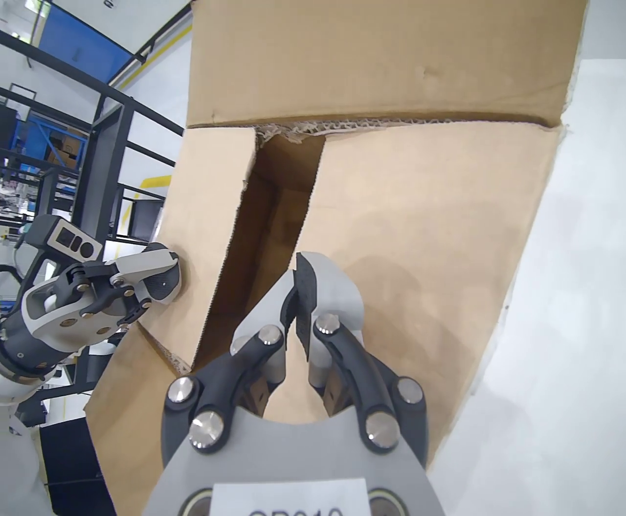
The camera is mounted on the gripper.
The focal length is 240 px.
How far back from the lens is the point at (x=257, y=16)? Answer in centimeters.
18.1 cm or so.

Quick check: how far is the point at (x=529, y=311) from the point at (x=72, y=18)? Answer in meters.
Best guess: 3.921 m.

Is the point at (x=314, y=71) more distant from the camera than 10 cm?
yes

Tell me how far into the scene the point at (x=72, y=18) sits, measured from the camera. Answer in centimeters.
The depth is 198.9 cm.

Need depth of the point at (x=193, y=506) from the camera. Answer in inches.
Estimated at 1.8 in.

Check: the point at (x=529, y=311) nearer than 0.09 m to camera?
no

